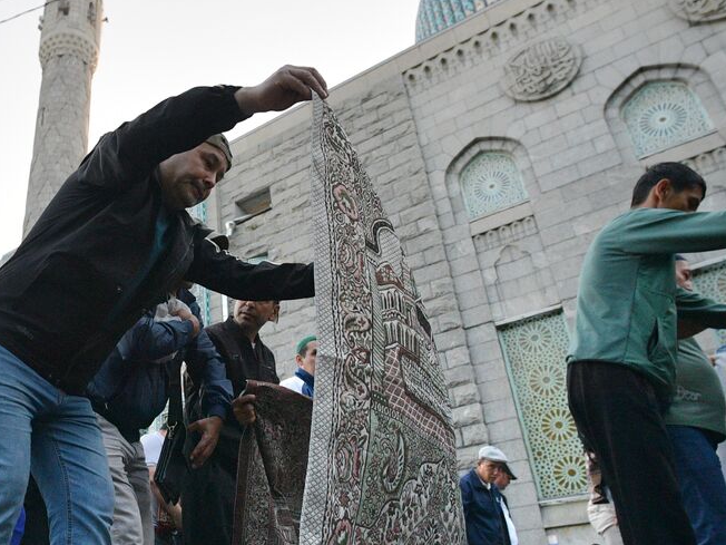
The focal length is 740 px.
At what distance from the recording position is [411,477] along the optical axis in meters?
1.71

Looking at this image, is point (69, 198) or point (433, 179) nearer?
point (69, 198)

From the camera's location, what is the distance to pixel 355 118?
12.4 meters

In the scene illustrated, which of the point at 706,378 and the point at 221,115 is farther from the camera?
the point at 706,378

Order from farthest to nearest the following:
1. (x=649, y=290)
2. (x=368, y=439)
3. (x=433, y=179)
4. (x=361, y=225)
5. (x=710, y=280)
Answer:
1. (x=433, y=179)
2. (x=710, y=280)
3. (x=649, y=290)
4. (x=361, y=225)
5. (x=368, y=439)

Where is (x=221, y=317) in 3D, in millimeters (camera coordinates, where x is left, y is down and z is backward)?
(2401, 754, -12031)

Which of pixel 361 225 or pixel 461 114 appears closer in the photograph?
pixel 361 225

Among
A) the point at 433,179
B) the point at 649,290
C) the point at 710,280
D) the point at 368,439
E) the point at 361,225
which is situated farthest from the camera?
the point at 433,179

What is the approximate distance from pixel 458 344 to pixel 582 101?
3.65m

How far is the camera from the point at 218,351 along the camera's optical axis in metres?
2.95

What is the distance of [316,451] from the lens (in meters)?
1.40

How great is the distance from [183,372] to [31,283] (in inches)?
57.3

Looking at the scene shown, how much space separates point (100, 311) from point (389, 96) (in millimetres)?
11031

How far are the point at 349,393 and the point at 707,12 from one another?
34.2 ft

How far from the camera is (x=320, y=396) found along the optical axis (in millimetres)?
1469

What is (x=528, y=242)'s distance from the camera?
10261 mm

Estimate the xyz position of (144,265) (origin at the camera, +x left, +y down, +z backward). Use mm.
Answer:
(550, -16, -1778)

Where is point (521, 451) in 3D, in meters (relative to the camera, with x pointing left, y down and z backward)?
(-1.84, 2.19, -9.26)

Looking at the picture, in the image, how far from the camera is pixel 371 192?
6.95 ft

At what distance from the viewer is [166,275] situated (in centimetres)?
187

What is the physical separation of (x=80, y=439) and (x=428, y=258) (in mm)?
9199

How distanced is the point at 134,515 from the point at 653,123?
9302 millimetres

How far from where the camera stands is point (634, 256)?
8.02 ft
